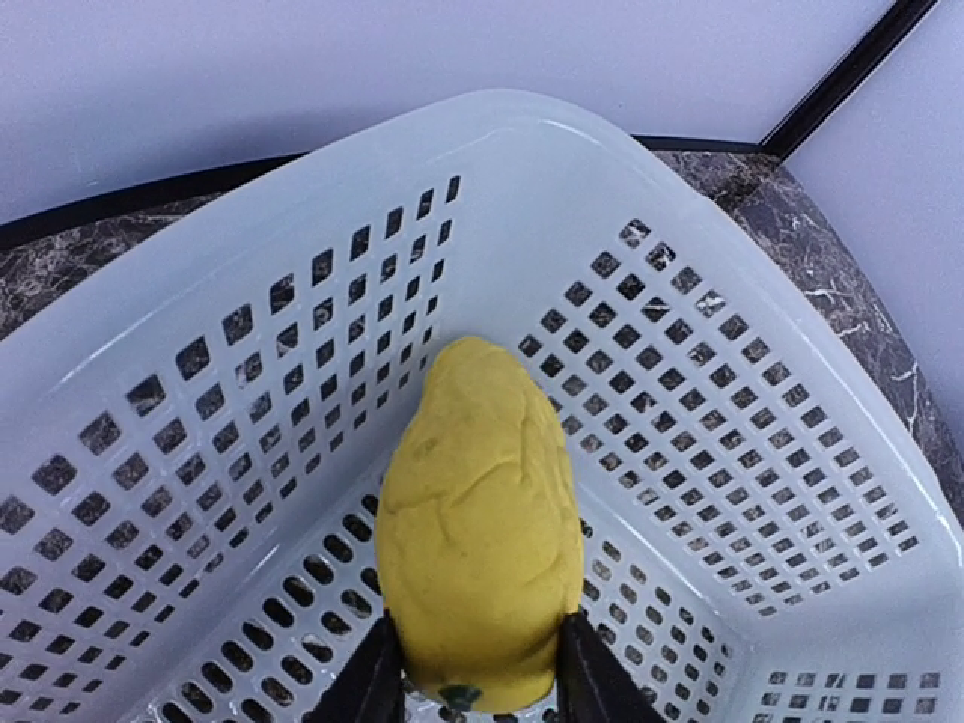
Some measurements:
<question>How far is the white basket at (208, 405) laterally from where the fingertips are (centimetres)?</question>
<answer>5.5 cm to the left.</answer>
<question>How much further along its pointing direction must the tool tip go to reach the level of the white basket at (208, 405) (centimetres)?</question>
<answer>About 2.0 cm.</answer>
<question>Where is the white basket at (208, 405) vertically relative to where my hand is pointing, in the wrist camera image (centimetres)?</question>
<answer>4.1 cm up.</answer>
